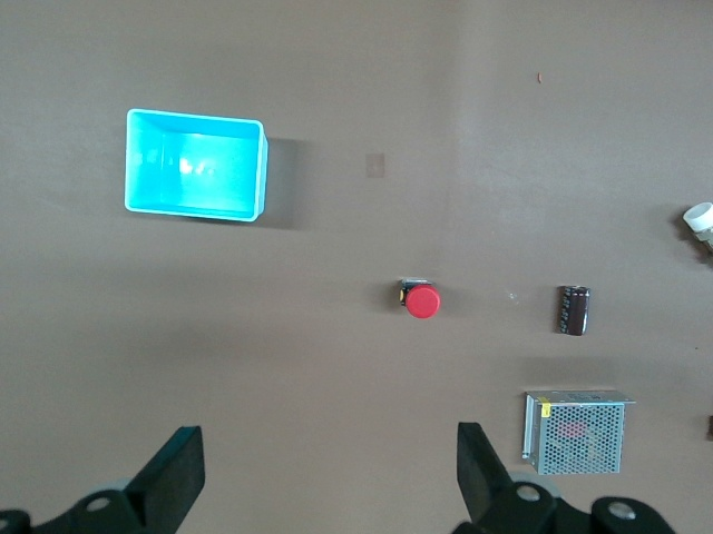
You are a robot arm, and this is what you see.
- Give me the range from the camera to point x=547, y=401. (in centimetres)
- 55.5 cm
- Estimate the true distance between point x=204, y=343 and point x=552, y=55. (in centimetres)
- 57.1 cm
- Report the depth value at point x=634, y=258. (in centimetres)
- 56.7 cm
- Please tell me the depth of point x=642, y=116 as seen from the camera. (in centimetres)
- 54.5 cm
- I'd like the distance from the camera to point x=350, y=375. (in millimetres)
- 572 mm
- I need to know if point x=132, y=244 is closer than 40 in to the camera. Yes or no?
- Yes
